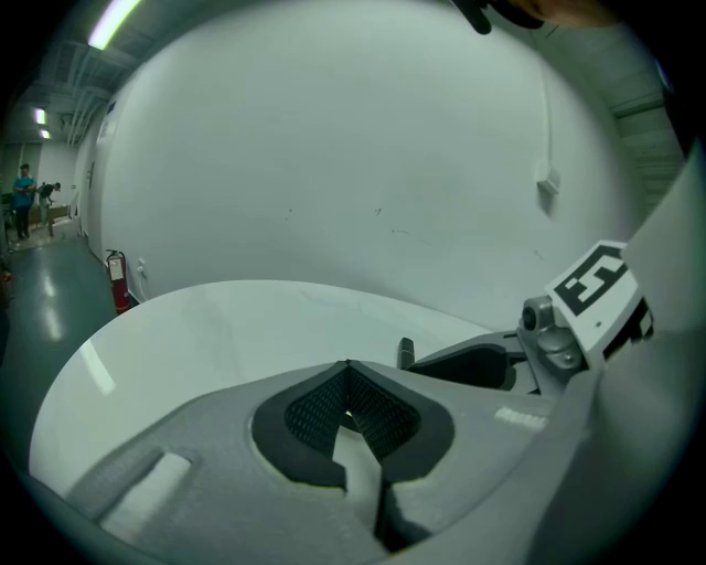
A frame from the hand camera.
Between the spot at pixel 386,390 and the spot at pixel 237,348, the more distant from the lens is the spot at pixel 237,348.
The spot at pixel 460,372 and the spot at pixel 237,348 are 23.4 cm apart.
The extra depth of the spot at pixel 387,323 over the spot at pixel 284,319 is 8.8 cm.
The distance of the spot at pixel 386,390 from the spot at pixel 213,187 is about 72.6 cm.
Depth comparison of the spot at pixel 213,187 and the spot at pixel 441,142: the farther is the spot at pixel 213,187.
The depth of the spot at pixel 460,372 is 13.4 cm.
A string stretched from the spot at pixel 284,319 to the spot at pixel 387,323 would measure 19.4 cm.
